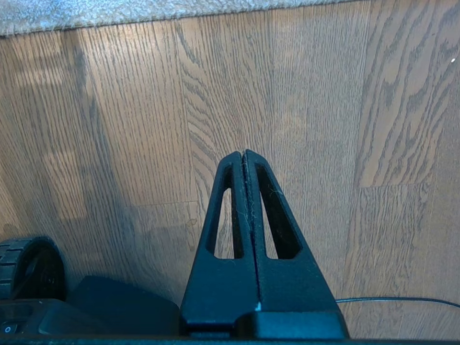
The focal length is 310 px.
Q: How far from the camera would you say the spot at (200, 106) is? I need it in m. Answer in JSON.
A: {"answer_m": 0.440}
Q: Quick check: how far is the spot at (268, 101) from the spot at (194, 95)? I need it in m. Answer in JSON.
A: {"answer_m": 0.104}
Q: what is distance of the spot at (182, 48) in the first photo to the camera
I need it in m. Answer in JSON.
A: {"answer_m": 0.408}
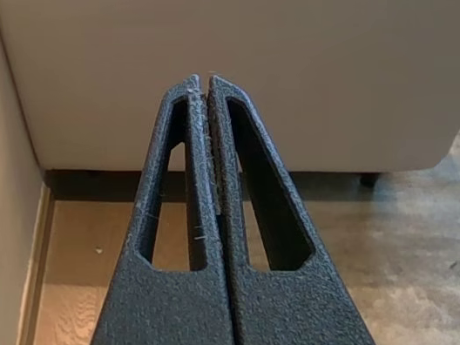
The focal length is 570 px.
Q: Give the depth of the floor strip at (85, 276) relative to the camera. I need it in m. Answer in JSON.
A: {"answer_m": 1.191}
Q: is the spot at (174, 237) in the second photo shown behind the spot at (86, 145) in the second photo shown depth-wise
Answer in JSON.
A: {"answer": true}
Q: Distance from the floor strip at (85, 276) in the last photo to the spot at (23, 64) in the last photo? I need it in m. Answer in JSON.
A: {"answer_m": 0.492}
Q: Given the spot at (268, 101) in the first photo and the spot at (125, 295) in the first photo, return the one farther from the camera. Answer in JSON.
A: {"answer": "spot at (125, 295) in the first photo"}
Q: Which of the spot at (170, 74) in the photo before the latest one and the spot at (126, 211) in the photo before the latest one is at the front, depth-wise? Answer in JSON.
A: {"answer": "spot at (170, 74) in the photo before the latest one"}
